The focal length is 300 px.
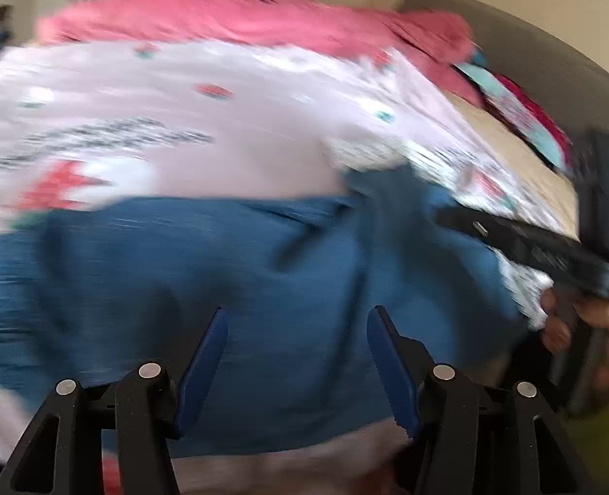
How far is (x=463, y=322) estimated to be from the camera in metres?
0.23

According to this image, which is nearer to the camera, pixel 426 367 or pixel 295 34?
pixel 426 367

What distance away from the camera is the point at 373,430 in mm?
179

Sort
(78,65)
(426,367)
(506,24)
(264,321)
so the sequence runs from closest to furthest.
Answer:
(426,367), (264,321), (78,65), (506,24)

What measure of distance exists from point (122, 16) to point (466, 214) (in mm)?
868

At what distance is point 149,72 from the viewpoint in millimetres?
404

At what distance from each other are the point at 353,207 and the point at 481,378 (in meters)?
0.20

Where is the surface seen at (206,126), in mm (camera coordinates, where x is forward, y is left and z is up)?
(332, 119, 148)

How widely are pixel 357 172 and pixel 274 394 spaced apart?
0.829 ft

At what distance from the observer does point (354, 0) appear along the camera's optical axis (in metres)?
2.21

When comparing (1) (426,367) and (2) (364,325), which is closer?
(1) (426,367)

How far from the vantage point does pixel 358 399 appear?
0.17 m

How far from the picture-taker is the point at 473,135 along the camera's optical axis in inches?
22.53

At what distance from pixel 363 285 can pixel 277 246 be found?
0.232 feet

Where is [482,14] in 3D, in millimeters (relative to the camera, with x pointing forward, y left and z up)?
(1191, -1134, 1436)

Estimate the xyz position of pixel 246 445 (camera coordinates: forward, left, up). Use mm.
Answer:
(136, 31, -108)

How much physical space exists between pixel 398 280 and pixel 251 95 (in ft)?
1.19

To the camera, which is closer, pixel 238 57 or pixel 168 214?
pixel 168 214

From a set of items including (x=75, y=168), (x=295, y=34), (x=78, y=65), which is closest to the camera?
(x=75, y=168)

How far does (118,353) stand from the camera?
127 millimetres

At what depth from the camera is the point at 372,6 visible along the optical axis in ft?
7.28

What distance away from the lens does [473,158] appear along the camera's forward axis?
1.643ft

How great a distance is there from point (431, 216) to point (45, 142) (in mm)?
453
